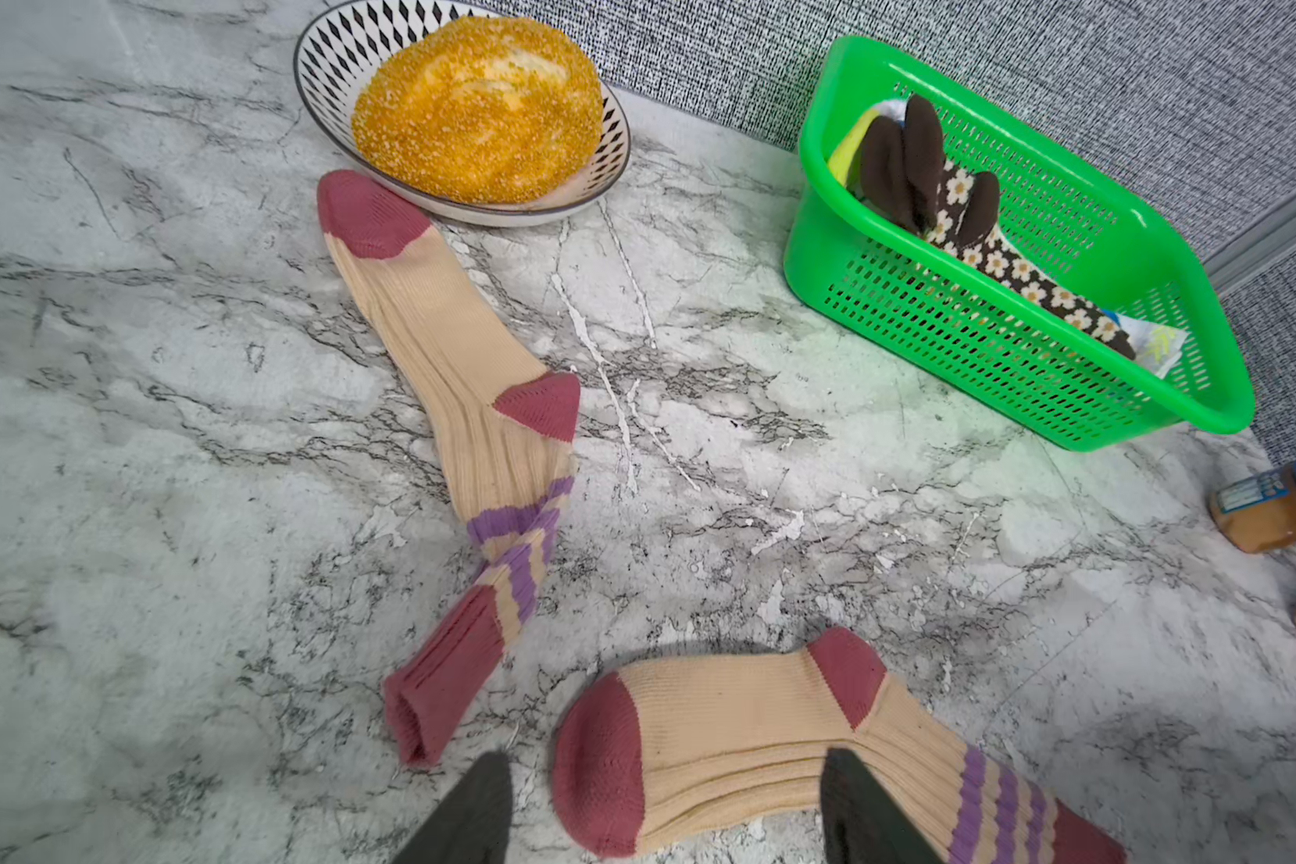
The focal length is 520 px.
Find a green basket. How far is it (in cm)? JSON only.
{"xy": [862, 271], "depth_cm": 35.9}
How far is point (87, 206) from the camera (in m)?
0.265
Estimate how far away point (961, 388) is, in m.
0.418
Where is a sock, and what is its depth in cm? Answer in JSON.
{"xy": [696, 744], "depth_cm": 24.0}
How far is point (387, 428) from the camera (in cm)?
26.3
